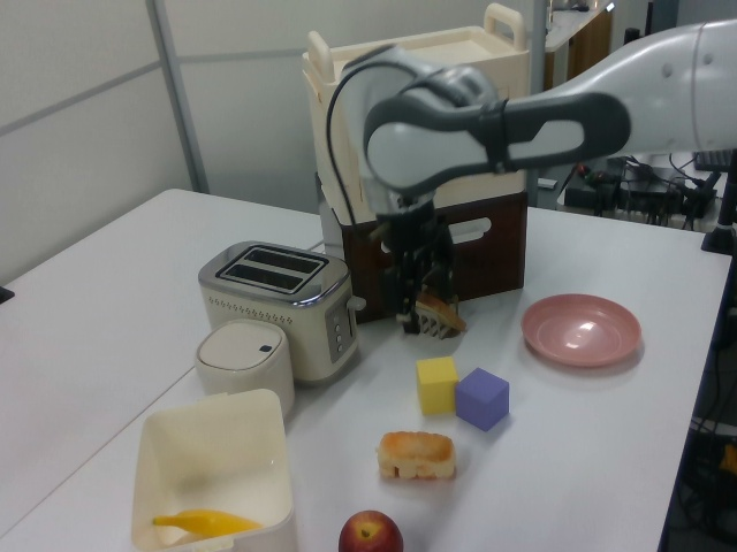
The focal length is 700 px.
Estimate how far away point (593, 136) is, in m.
0.61
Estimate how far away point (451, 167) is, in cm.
67.9
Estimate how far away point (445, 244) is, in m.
0.95
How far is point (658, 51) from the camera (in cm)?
60.4
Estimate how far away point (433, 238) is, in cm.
87.2
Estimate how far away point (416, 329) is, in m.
0.91
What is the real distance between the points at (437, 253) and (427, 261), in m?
0.02
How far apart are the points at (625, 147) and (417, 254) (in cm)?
32.6
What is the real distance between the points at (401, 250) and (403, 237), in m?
0.02
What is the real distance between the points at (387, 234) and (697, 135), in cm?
37.8
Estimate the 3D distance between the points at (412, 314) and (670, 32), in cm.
43.7
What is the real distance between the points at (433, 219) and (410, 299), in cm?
10.5
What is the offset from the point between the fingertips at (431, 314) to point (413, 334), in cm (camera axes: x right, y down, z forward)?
-2.6, 2.4, -3.5
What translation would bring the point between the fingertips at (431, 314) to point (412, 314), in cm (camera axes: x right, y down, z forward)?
-2.8, -0.3, -5.2
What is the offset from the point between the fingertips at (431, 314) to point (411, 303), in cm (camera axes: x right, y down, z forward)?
-3.0, -1.8, -6.2
